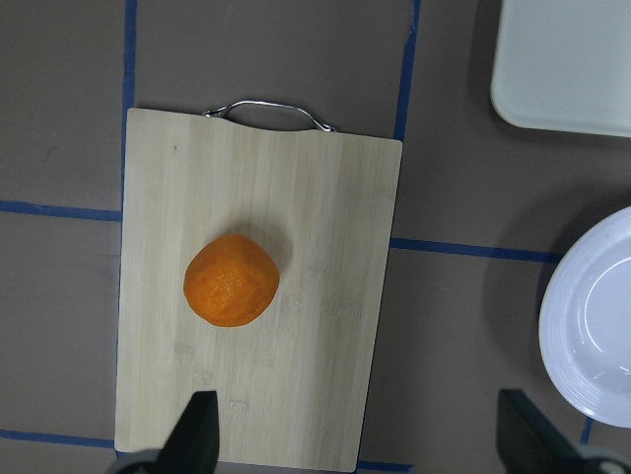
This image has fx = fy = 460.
[request] Could you estimate how far the spot at (326, 228) is from the camera? Tell me briefly.
[reply] The spot at (326, 228) lies at roughly 425 millimeters from the camera.
[request] Could you work out the distance between the spot at (227, 350) and the spot at (208, 204)? Tell me briefly.
[reply] The Euclidean distance from the spot at (227, 350) to the spot at (208, 204) measures 142 millimeters.
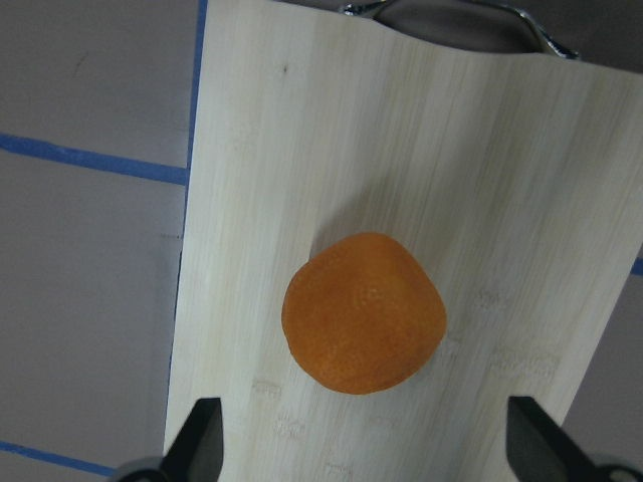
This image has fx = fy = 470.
[request] Could you estimate how far the spot at (454, 355) is from the camera? Tell me briefly.
[reply] The spot at (454, 355) lies at roughly 275 millimeters from the camera.
[request] Could you work out the distance between the spot at (94, 406) and the spot at (95, 151)? Tell me briefly.
[reply] The Euclidean distance from the spot at (94, 406) to the spot at (95, 151) measures 181 millimeters.
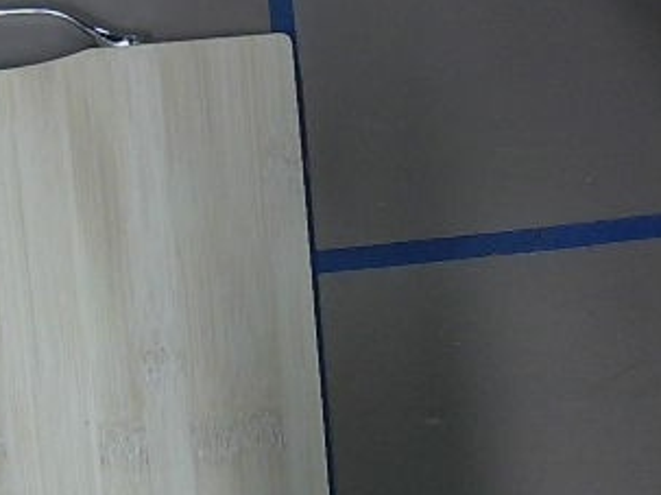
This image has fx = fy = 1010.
[request] Could you estimate how far the spot at (97, 20) is from the camera? Tell me briefly.
[reply] The spot at (97, 20) lies at roughly 407 millimeters from the camera.
[request] Could you work out the distance between the spot at (153, 236) and the spot at (116, 459)? Tell me briefly.
[reply] The Euclidean distance from the spot at (153, 236) to the spot at (116, 459) measures 95 millimeters.
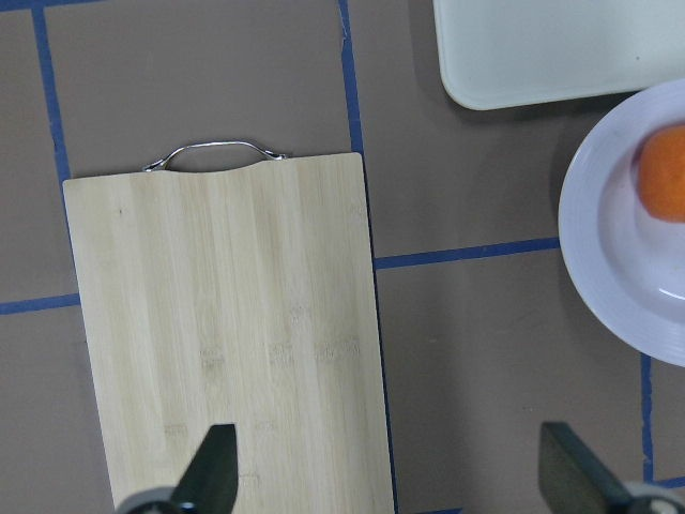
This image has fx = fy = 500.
[request] Could you estimate how far the spot at (210, 167) is from the camera? Tell me briefly.
[reply] The spot at (210, 167) lies at roughly 414 millimeters from the camera.
[request] Could you work out the distance between the spot at (436, 263) and the spot at (256, 238)? Tell me briefly.
[reply] The Euclidean distance from the spot at (436, 263) to the spot at (256, 238) measures 156 millimeters.
